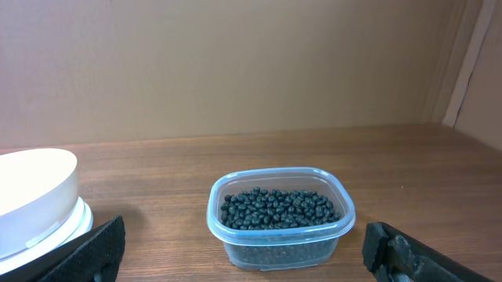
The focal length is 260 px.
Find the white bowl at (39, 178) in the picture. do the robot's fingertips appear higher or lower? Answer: lower
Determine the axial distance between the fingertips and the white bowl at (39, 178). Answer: around 236 millimetres
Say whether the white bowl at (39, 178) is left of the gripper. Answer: yes
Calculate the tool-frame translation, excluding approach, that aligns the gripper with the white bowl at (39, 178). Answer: left: 305 millimetres / down: 132 millimetres
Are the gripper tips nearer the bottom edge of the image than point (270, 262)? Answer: no
